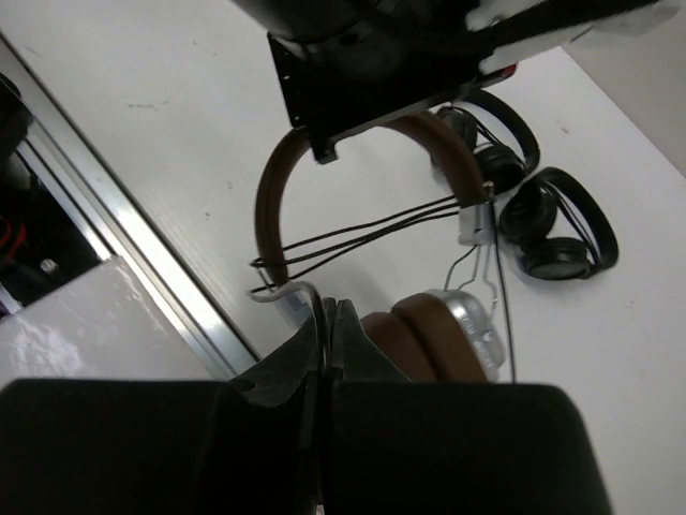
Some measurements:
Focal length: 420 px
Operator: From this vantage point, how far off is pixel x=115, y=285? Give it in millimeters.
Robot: Approximately 368 millimeters.
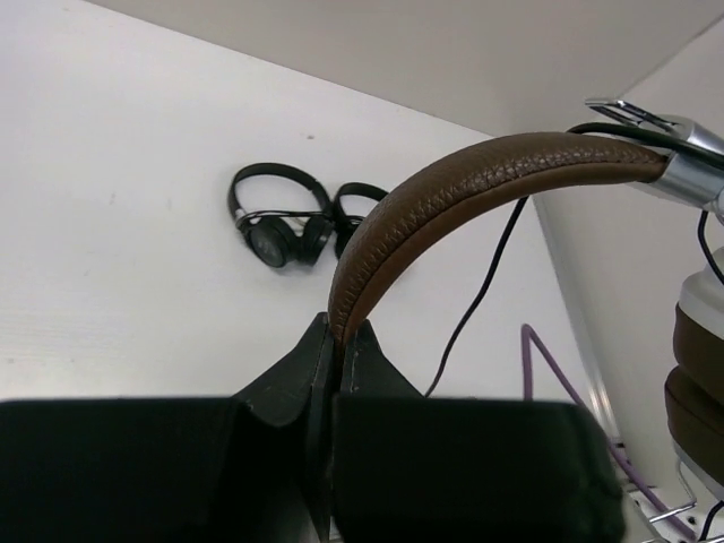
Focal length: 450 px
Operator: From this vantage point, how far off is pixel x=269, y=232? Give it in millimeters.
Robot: Approximately 547 millimeters.
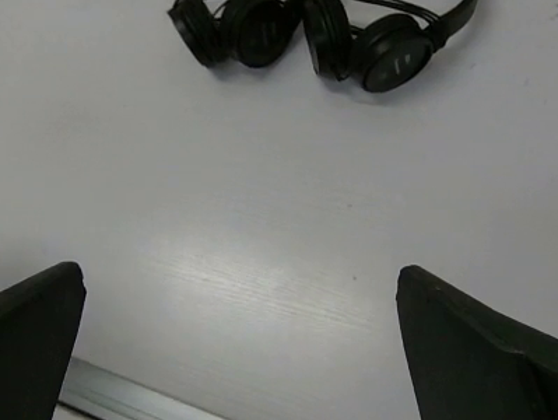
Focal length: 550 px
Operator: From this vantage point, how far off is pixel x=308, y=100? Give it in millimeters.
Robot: Approximately 511 millimeters.
